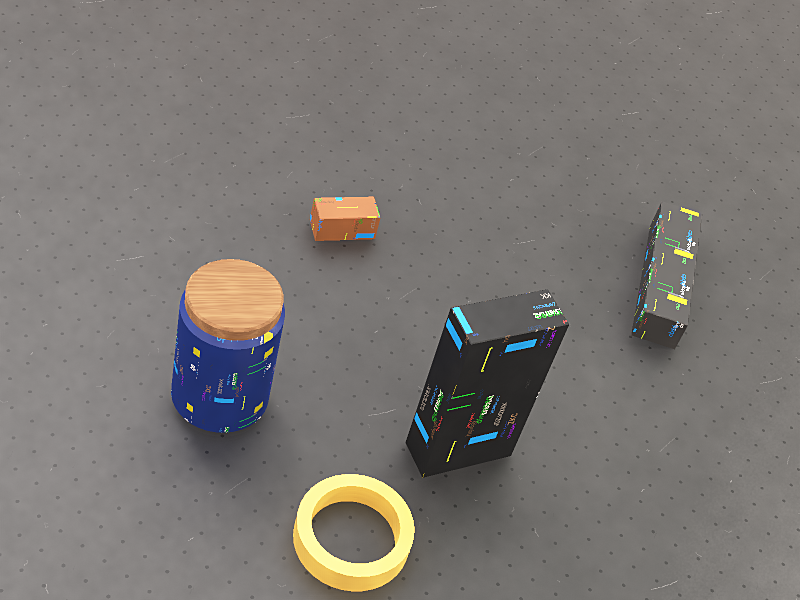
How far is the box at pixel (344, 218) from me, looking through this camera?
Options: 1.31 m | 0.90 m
1.31 m
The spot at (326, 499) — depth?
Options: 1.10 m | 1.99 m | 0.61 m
1.10 m
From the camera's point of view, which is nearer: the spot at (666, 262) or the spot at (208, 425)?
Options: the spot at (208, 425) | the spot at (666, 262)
the spot at (208, 425)
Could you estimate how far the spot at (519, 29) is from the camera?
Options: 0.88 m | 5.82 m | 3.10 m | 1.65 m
1.65 m
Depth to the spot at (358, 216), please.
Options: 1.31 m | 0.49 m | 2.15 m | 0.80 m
1.31 m
